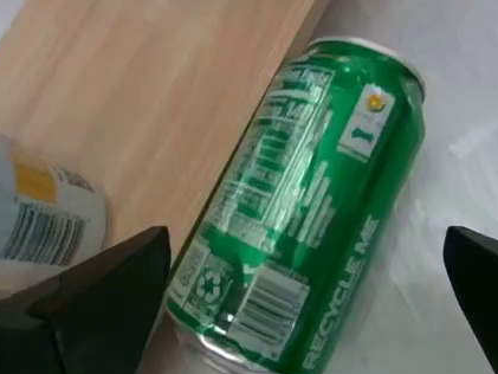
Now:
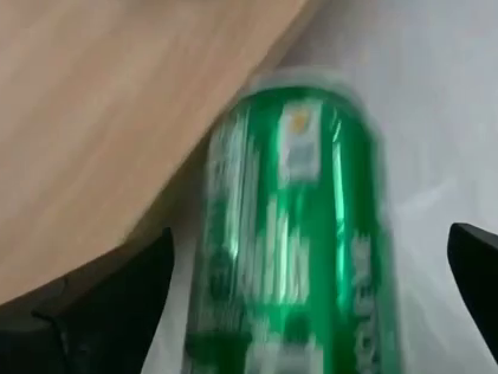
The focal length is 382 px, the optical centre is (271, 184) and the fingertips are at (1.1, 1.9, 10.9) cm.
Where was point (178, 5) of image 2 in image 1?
out of view
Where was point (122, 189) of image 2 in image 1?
[215, 129]
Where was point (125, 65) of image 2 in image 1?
[194, 28]
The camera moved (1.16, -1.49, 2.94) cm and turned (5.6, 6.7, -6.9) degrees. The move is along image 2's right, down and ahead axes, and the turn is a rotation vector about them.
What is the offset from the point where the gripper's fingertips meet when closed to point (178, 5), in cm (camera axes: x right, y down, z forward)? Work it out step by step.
In image 1: out of view, so can't triangulate
Estimated depth ≈ 17.9 cm
Right of the camera = (x − centre x) × depth ÷ focal length = (178 − 271) × 17.9 ÷ 382 = -4.4 cm
Down from the camera = (y − centre y) × depth ÷ focal length = (5 − 184) × 17.9 ÷ 382 = -8.4 cm
Offset = (right, down, depth) − fingertips = (-4.4, -8.4, 17.9) − (1.1, 1.9, 10.9) = (-5.5, -10.3, 7.0) cm
Would the fingertips close on that exact spot? no
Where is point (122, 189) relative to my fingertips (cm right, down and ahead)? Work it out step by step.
In image 1: (215, 129)
Lens distortion: small
With the camera's turn undone = (215, 129) rotated by (-5.6, -6.7, 6.9) degrees = (174, 157)
Parallax in x = 174 − 122 = 52 px
Pixels from centre = 174 − 271 = -97 px
Depth = (focal length × move right − pixels from centre × move ahead) ÷ parallax = (382 × 1.16 − (-97) × 2.94) ÷ 52 = (443.12 − (-285.18)) ÷ 52 = 728.3 ÷ 52 = 14.0 cm
Right of the camera = (x − centre x) × depth ÷ focal length = (122 − 271) × 14.0 ÷ 382 = -5.5 cm
Down from the camera = (y − centre y) × depth ÷ focal length = (189 − 184) × 14.0 ÷ 382 = 0.2 cm
Offset = (right, down, depth) − fingertips = (-5.5, 0.2, 14.0) − (1.1, 1.9, 10.9) = (-6.6, -1.7, 3.1) cm
Would the fingertips close on that exact spot? no
